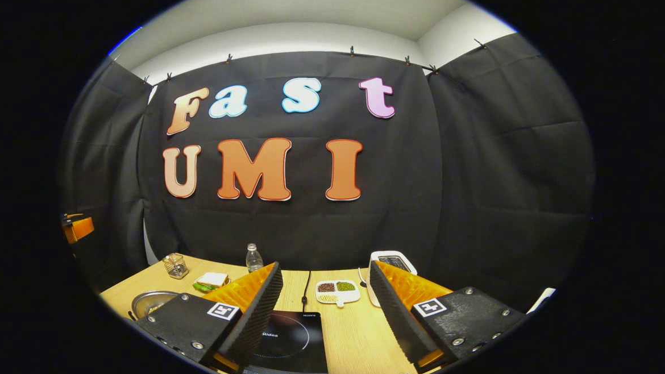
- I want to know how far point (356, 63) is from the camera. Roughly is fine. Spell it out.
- eight hundred forty-four millimetres
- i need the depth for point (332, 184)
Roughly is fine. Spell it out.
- eight hundred seventeen millimetres
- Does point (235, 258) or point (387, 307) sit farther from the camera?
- point (235, 258)
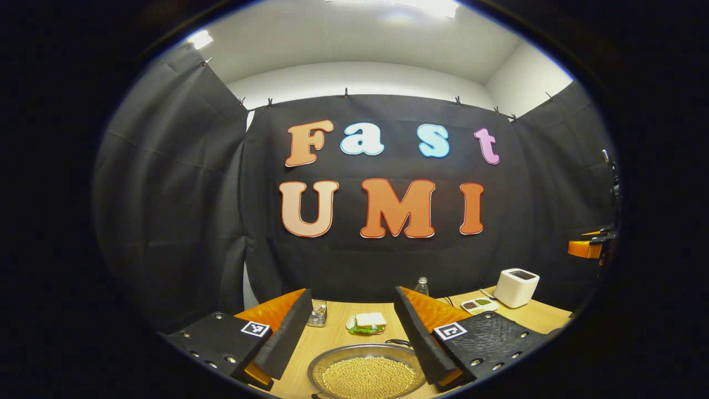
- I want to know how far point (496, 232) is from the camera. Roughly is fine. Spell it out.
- seven hundred seventeen millimetres
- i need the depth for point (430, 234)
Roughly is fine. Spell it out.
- seven hundred sixty-two millimetres
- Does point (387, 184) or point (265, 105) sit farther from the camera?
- point (265, 105)
